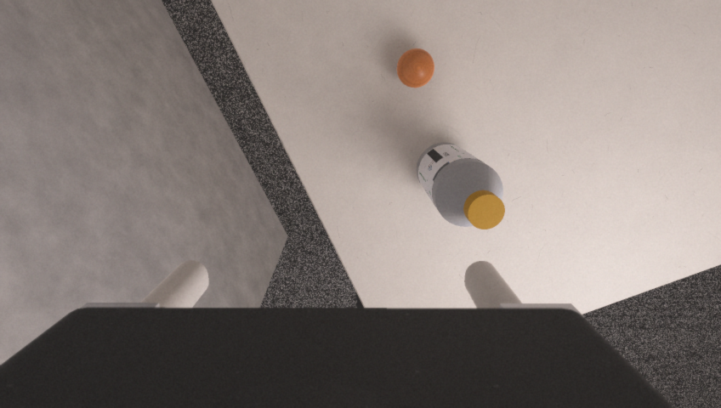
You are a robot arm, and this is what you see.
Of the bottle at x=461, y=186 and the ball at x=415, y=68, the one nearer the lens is the bottle.
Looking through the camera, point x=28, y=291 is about eighteen inches away.
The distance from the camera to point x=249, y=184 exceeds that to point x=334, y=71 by thirty-three inches.
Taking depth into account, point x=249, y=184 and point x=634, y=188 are forty-two inches apart.
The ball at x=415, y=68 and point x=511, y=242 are ten inches apart.
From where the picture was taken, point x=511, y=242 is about nineteen inches away.
